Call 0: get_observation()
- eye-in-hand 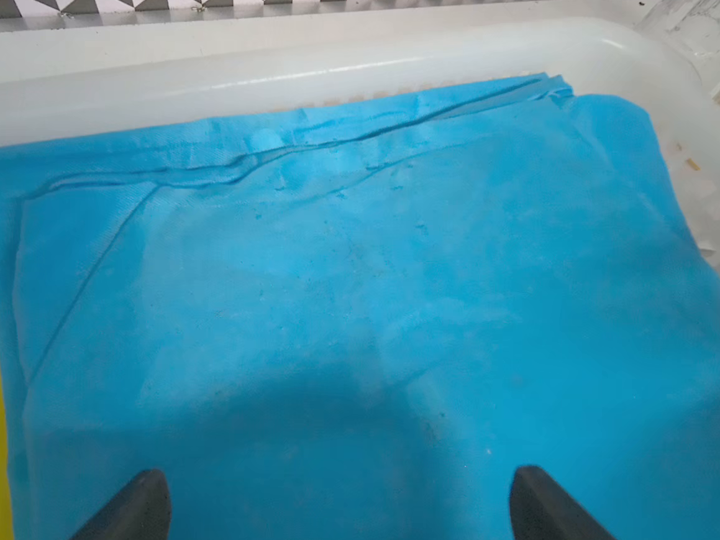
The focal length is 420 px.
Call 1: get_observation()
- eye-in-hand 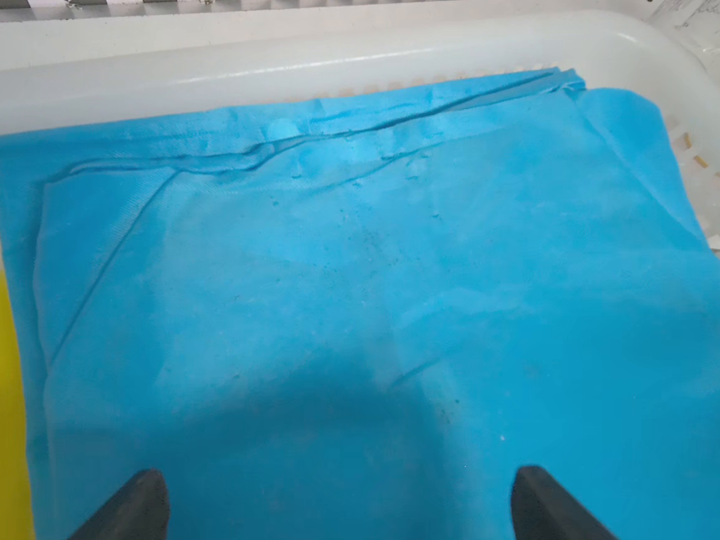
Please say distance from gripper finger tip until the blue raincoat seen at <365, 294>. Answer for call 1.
roughly 5.8 centimeters
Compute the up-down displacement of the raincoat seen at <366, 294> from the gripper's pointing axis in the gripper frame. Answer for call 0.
up: 0.5 centimeters
